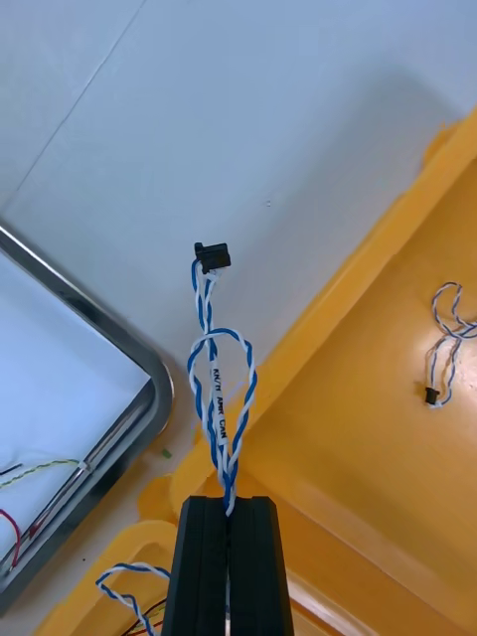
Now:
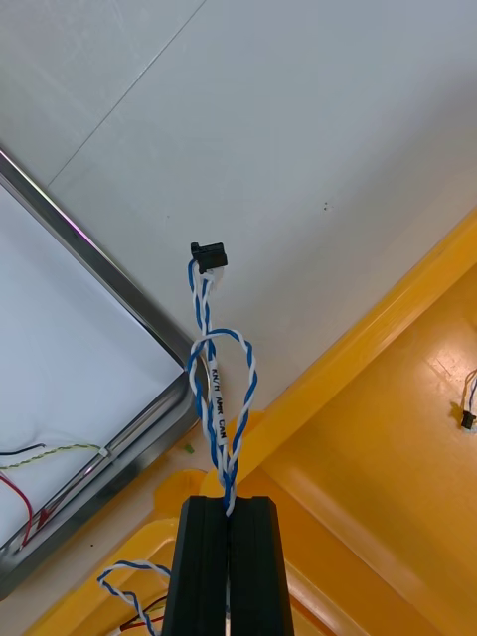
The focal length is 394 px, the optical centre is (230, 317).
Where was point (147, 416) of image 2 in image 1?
[121, 426]
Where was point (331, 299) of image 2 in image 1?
[285, 293]
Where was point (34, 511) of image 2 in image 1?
[21, 531]
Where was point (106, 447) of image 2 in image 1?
[85, 460]
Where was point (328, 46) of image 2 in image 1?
[253, 52]
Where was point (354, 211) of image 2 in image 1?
[297, 206]
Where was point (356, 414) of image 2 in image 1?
[323, 402]
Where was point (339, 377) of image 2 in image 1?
[289, 366]
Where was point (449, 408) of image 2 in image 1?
[413, 387]
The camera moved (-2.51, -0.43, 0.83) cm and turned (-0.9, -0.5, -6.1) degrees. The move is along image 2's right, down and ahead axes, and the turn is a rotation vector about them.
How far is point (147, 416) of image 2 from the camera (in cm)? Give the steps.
Match in image 1: (121, 426)
Lens distortion: small
Corrected for the turn = (121, 426) rotated by (0.9, 0.5, 6.1) degrees = (115, 407)
Parallax in x = 115 - 147 = -32 px
Pixels from centre = 115 - 230 = -115 px
Depth = (focal length × move right - pixels from centre × move ahead) / parallax = (394 × (-2.51) - (-115) × 0.83) / (-32) = (-988.94 - (-95.45)) / (-32) = -893.49 / (-32) = 27.9 cm
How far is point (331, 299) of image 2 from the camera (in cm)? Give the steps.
Match in image 1: (285, 293)
Lens distortion: small
Corrected for the turn = (285, 293) rotated by (0.9, 0.5, 6.1) degrees = (291, 293)
Parallax in x = 291 - 331 = -40 px
Pixels from centre = 291 - 230 = 61 px
Depth = (focal length × move right - pixels from centre × move ahead) / parallax = (394 × (-2.51) - 61 × 0.83) / (-40) = (-988.94 - 50.63) / (-40) = -1039.57 / (-40) = 26.0 cm
